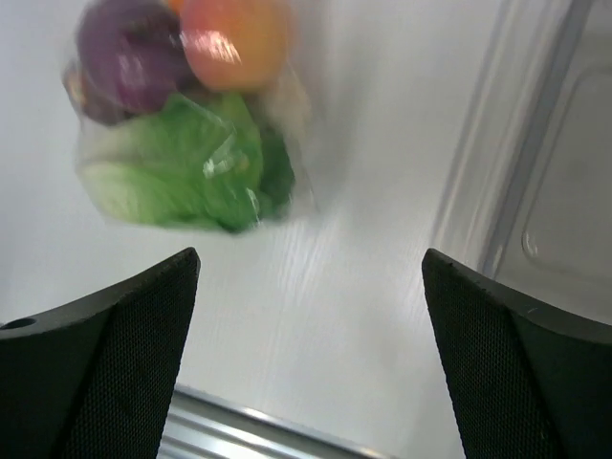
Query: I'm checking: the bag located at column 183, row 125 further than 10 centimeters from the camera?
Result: yes
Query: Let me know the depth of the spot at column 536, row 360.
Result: From the viewpoint of this photo, the spot at column 536, row 360 is 8 centimeters away.
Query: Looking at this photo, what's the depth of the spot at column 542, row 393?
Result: The depth of the spot at column 542, row 393 is 7 centimeters.
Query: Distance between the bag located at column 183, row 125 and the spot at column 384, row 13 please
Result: Measured in 3D, the distance from the bag located at column 183, row 125 to the spot at column 384, row 13 is 23 centimeters.
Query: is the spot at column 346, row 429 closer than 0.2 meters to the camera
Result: no
